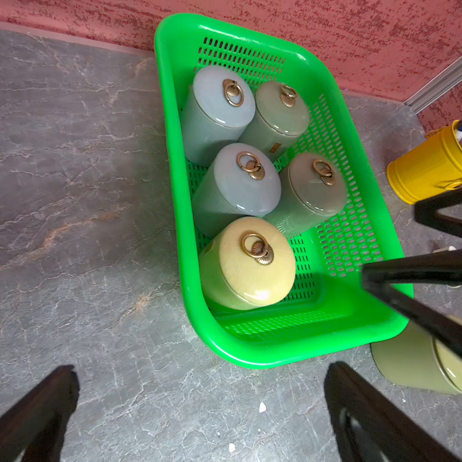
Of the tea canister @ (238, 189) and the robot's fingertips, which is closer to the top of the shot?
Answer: The tea canister @ (238, 189).
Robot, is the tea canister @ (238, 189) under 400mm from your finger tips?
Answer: Yes.
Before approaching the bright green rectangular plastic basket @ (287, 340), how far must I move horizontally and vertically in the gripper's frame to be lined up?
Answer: 73mm right and 88mm down.
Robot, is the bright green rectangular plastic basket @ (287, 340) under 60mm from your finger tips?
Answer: No.
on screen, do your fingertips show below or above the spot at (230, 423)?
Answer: Above.
